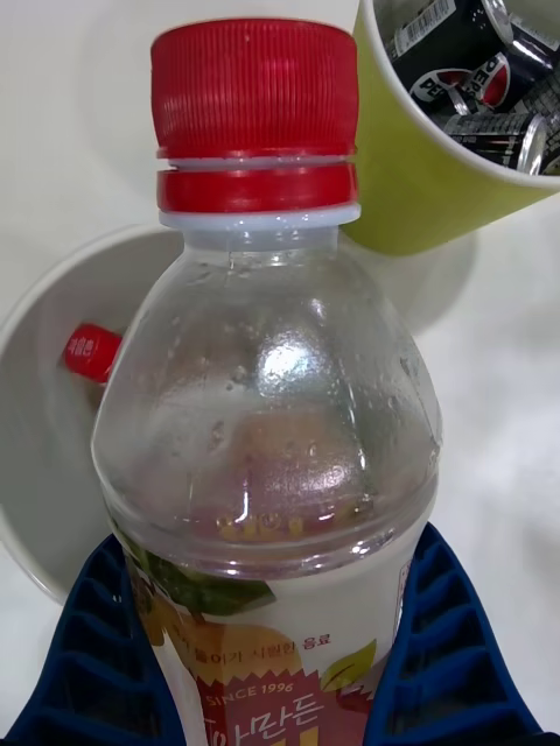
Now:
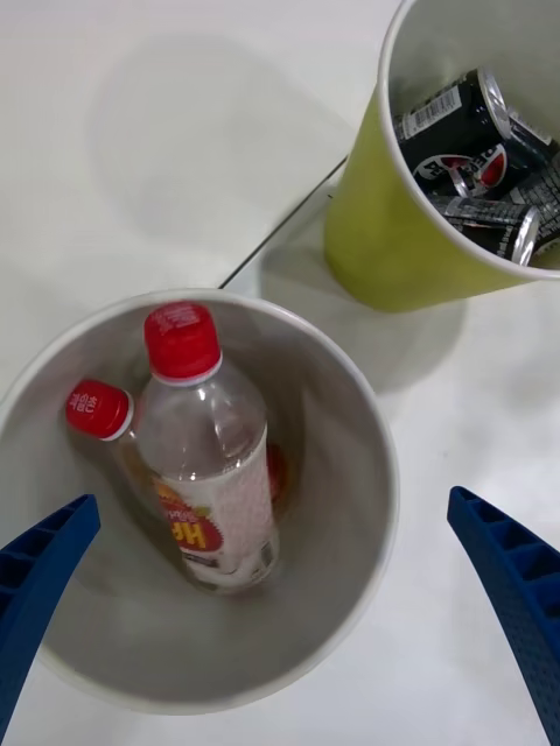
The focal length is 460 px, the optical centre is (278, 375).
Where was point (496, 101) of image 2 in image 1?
[495, 4]
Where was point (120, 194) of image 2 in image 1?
[114, 151]
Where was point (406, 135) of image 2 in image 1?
[399, 52]
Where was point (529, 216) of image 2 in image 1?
[533, 125]
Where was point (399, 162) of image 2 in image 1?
[388, 69]
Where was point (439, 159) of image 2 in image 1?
[435, 75]
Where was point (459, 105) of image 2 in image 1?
[453, 9]
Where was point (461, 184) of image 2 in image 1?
[462, 107]
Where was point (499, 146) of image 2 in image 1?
[501, 56]
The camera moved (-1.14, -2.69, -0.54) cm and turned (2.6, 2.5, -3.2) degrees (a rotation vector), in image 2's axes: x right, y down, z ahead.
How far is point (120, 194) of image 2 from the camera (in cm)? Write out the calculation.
In image 1: (114, 151)
Lens distortion: small
With the camera's turn undone = (114, 151) rotated by (-2.6, -2.5, 3.2) degrees = (107, 164)
Disparity in y = 164 - 194 = -30 px
Pixels from centre = 164 - 375 = -211 px
Depth = (focal length × move down - pixels from centre × move ahead) / disparity = (460 × (-2.69) - (-211) × (-0.54)) / (-30) = (-1237.4 - 113.94) / (-30) = -1351.34 / (-30) = 45.0 cm
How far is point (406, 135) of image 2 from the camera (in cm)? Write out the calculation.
In image 1: (399, 52)
Lens distortion: small
With the camera's turn undone = (399, 52) rotated by (-2.6, -2.5, 3.2) degrees = (391, 92)
Disparity in y = 92 - 135 = -43 px
Pixels from centre = 92 - 375 = -283 px
Depth = (focal length × move down - pixels from centre × move ahead) / disparity = (460 × (-2.69) - (-283) × (-0.54)) / (-43) = (-1237.4 - 152.82) / (-43) = -1390.22 / (-43) = 32.3 cm
